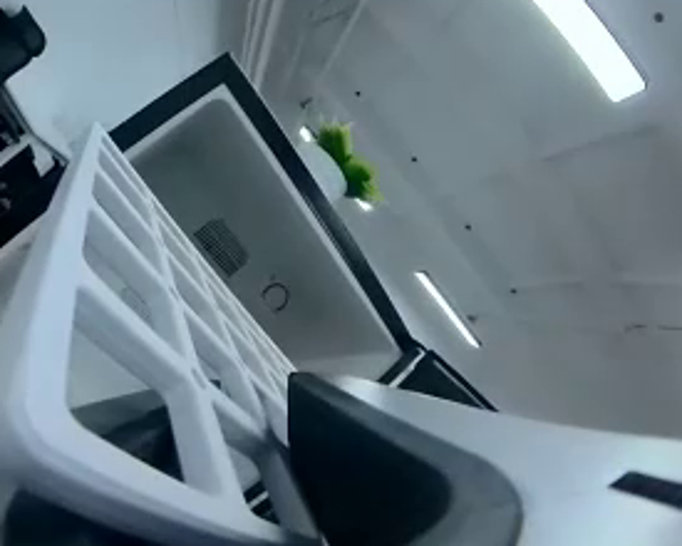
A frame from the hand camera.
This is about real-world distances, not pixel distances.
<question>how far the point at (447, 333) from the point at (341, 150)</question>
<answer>18.1 feet</answer>
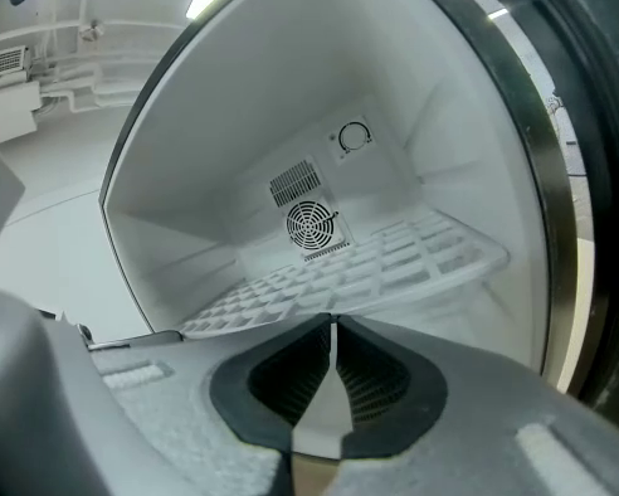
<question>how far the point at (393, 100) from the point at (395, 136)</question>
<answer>0.3 feet</answer>
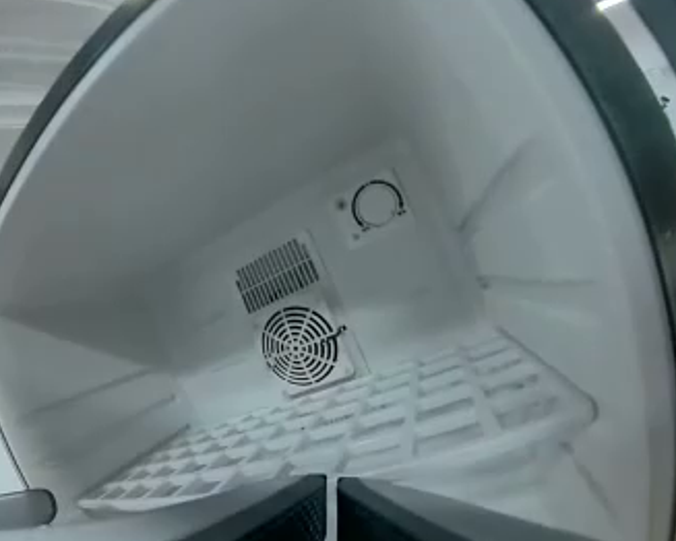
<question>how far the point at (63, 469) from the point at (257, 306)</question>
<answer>0.8 feet</answer>
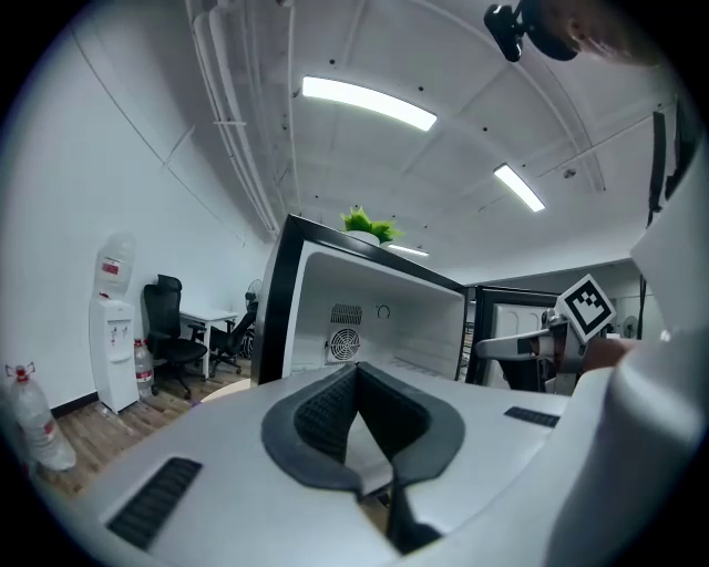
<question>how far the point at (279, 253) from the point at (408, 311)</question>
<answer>1.4 feet</answer>
